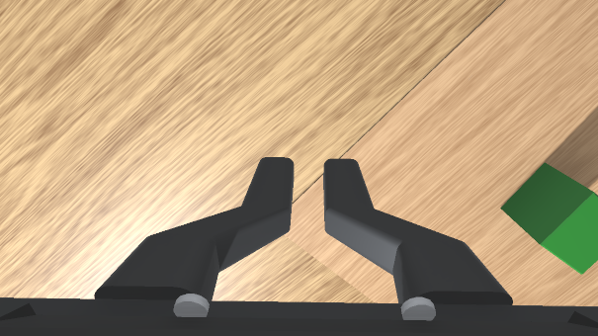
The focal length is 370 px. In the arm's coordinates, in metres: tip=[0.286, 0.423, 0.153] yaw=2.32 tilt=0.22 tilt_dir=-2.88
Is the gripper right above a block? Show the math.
Block: pixel (566, 217)
Going straight down, the gripper lands at: (289, 78)
Error right in the image ≈ 0.167 m
Error up in the image ≈ -0.075 m
Image right, in the arm's axes = (cos(yaw), sin(yaw)) = (cos(2.32), sin(2.32)) = (-0.681, 0.732)
Image up, in the arm's axes = (-sin(yaw), cos(yaw)) = (-0.732, -0.681)
Move = error right * image right + error up * image up = 0.167 * (-0.681, 0.732) + (-0.075) * (-0.732, -0.681) = (-0.059, 0.173) m
Goal = tip + move = (0.286, 0.423) + (-0.059, 0.173) = (0.227, 0.596) m
Length of the move = sqrt((-0.059)^2 + 0.173^2) = 0.183 m
Lined up (within 0.02 m)? 0.183 >= 0.02, so no
